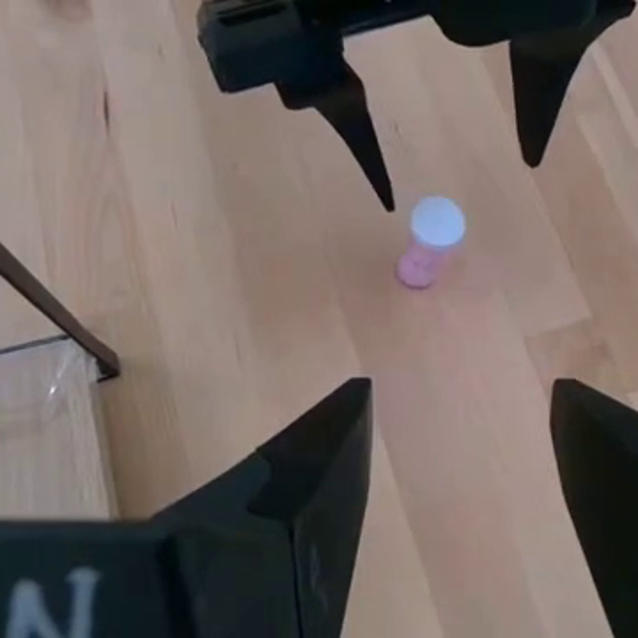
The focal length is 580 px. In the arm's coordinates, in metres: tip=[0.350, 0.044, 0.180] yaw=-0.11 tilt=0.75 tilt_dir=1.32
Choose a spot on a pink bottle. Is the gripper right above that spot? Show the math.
Pink bottle: at (429, 247)
Spot straight below the gripper: (373, 496)
Error right in the picture ≈ 0.020 m
Error up in the picture ≈ 0.110 m
Picture right, in the arm's axes = (cos(yaw), sin(yaw)) = (cos(-0.11), sin(-0.11)) = (0.994, -0.110)
Picture up, in the arm's axes = (-sin(yaw), cos(yaw)) = (0.110, 0.994)
Move = error right × picture right + error up × picture up = 0.020 × (0.994, -0.110) + 0.110 × (0.110, 0.994) = (0.032, 0.107) m
New position = tip + move = (0.350, 0.044) + (0.032, 0.107) = (0.382, 0.151) m
Distance to move = √(0.032² + 0.107²) = 0.112 m
Lined up (within 0.02 m)? 0.112 ≥ 0.02, so no
